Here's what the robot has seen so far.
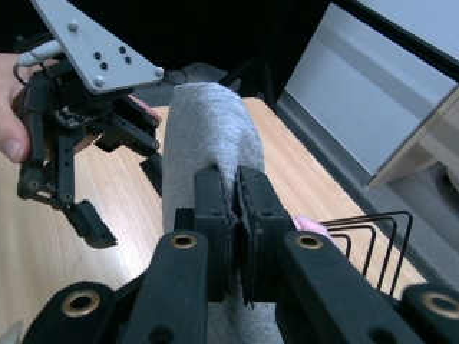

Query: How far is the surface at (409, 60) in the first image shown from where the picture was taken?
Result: 52.2 inches
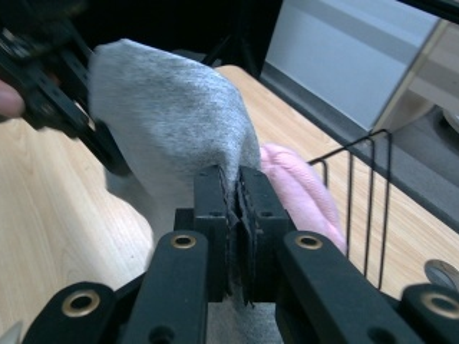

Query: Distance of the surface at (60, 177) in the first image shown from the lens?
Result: 7.9 inches
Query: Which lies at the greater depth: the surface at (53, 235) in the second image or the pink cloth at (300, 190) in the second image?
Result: The surface at (53, 235) in the second image
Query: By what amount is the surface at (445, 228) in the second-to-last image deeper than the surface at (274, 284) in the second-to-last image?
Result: 57.8 inches
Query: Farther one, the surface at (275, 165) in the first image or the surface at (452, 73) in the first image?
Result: The surface at (452, 73) in the first image
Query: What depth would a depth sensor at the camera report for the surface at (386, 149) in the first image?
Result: 58.2 inches
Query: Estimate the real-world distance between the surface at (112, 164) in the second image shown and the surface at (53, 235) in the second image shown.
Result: 8.6 inches
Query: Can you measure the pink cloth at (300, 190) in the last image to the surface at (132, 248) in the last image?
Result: 9.2 inches
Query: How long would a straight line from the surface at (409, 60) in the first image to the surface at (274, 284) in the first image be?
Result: 59.6 inches
